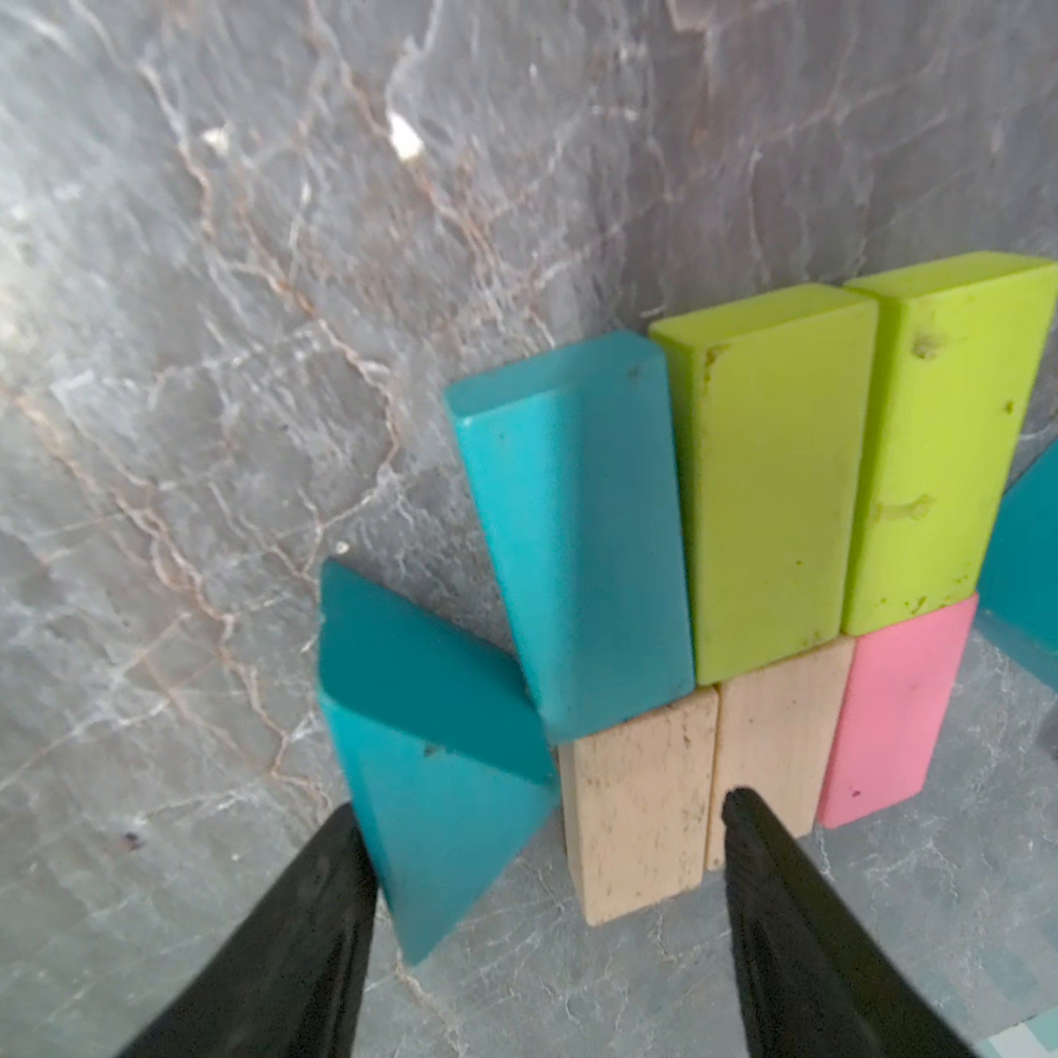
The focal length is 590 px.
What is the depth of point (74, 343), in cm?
7.1
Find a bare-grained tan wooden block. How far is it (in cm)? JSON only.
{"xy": [636, 773], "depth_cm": 11.4}
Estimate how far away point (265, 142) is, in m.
0.068
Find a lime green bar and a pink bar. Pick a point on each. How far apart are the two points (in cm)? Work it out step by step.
Lime green bar: pixel (964, 310), depth: about 8.8 cm
Pink bar: pixel (905, 663), depth: about 12.4 cm
Offset in the image plane: about 5.9 cm
Depth offset = 12.4 - 8.8 = 3.6 cm
Total distance = sqrt(offset in the image plane^2 + depth offset^2) = sqrt(5.9^2 + 3.6^2) = 6.9 cm
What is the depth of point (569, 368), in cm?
8.0
